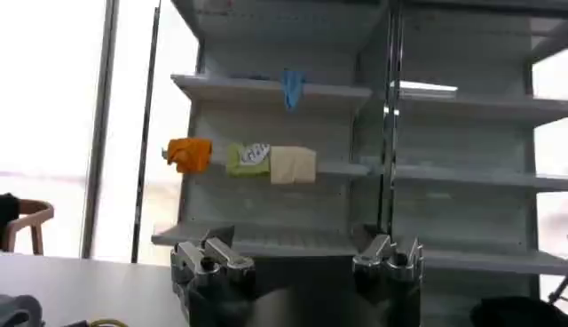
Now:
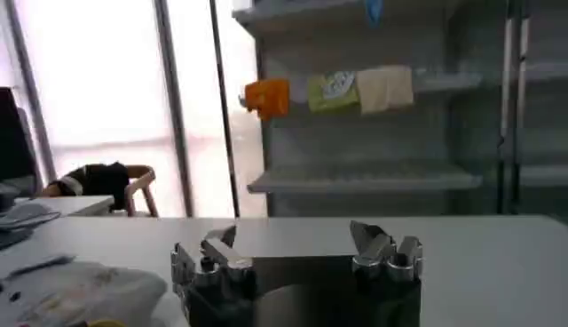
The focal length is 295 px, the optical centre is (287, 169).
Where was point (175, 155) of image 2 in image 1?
[85, 197]
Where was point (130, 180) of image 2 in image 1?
[20, 216]
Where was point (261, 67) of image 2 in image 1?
[193, 128]
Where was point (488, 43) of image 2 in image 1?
[374, 143]
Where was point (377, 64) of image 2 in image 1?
[296, 143]
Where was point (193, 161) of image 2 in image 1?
[103, 205]
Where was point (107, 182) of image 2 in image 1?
out of view
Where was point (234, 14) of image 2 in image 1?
[173, 76]
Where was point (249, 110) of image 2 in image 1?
[169, 163]
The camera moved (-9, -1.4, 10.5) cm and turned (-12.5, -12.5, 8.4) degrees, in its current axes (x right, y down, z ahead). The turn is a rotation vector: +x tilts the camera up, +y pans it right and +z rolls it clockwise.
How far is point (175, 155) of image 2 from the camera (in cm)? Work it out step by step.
In image 1: (85, 197)
Lens distortion: small
With the camera's turn undone = (85, 197) rotated by (12.5, 12.5, -8.4) degrees = (170, 154)
Disparity in x = 170 - 175 = -5 px, too small to triangulate
Estimated depth: about 201.8 cm
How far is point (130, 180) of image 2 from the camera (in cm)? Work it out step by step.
In image 1: (20, 216)
Lens distortion: small
With the camera's turn undone = (20, 216) rotated by (12.5, 12.5, -8.4) degrees = (126, 177)
Disparity in x = 126 - 130 = -4 px, too small to triangulate
Estimated depth: about 195.8 cm
